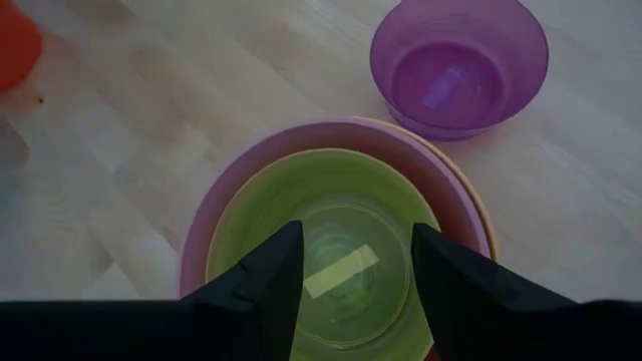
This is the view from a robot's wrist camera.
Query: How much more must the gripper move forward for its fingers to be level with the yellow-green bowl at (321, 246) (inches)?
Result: Moving straight along its axis, the tool tip reaches the level of the yellow-green bowl at (321, 246) after 3 in.
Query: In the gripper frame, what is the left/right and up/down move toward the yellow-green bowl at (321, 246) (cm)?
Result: The in-plane displacement from the gripper axis to the yellow-green bowl at (321, 246) amounts to 1 cm left and 4 cm down.
